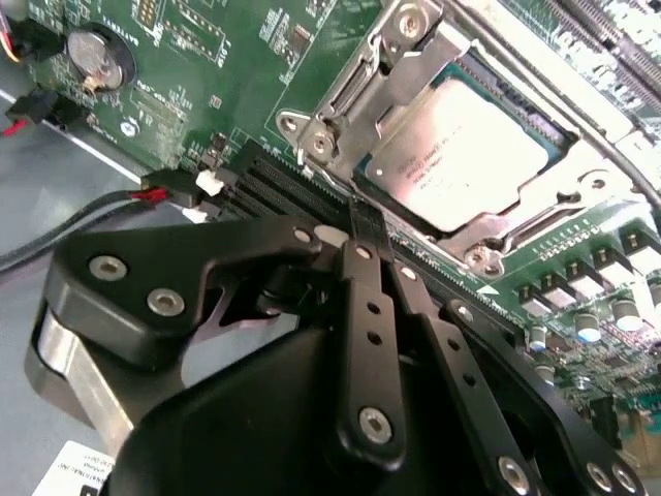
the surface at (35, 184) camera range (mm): 151
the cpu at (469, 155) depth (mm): 119
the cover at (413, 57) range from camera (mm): 105
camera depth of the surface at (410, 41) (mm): 104
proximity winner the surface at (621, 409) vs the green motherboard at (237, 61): green motherboard at (237, 61)
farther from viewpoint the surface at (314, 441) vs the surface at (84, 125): surface at (84, 125)
